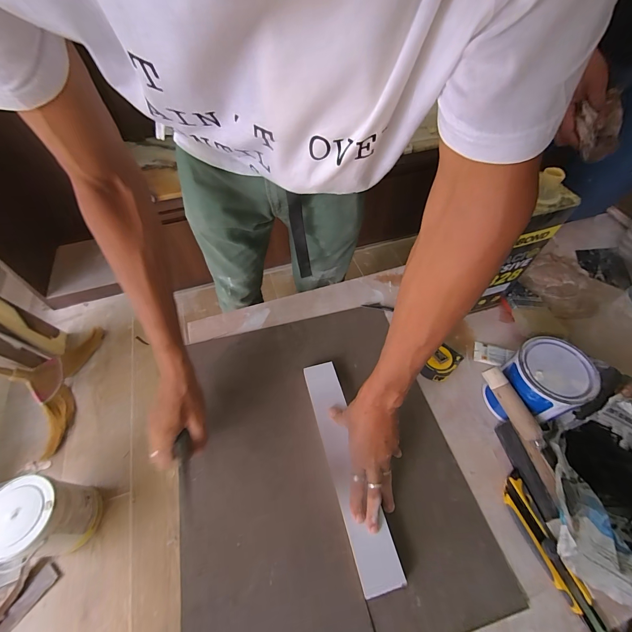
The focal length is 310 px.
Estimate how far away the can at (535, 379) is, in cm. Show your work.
Opposite edges: (483, 386), (601, 386)
Physical size ≈ 18.1 cm
Size in pixels = 601 − 483 = 118 px
Depth = focal length × physical size ÷ size in pixels = 310 × 18.1 ÷ 118 = 47.6 cm
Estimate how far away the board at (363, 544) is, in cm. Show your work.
Opposite edges: (323, 362), (386, 593)
Physical size ≈ 35.8 cm
Size in pixels = √((386 − 323)² + (593 − 362)²) = 239 px
Depth = focal length × physical size ÷ size in pixels = 310 × 35.8 ÷ 239 = 46.4 cm
